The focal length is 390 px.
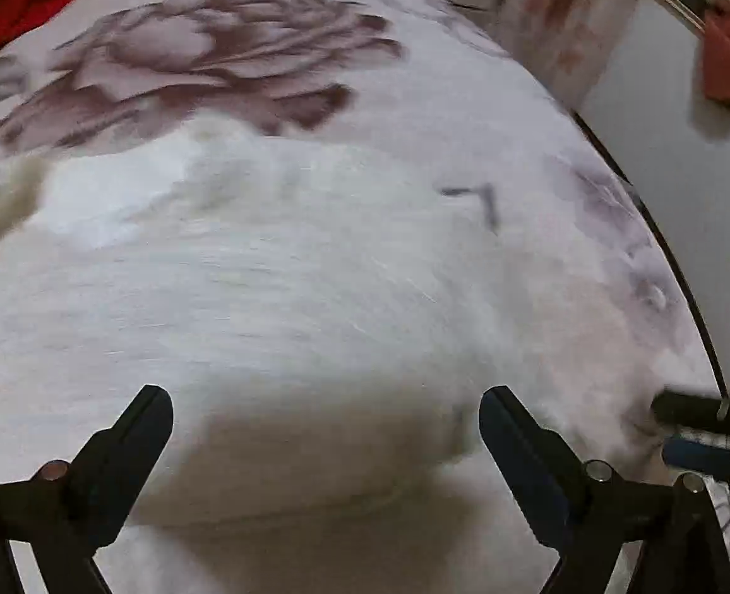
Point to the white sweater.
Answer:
[208, 303]

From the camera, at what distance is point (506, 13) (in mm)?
1203

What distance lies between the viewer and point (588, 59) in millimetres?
1050

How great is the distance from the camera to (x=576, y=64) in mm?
1078

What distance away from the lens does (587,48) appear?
0.999 metres

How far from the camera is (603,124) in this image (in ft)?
3.951

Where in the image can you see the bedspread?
(220,38)
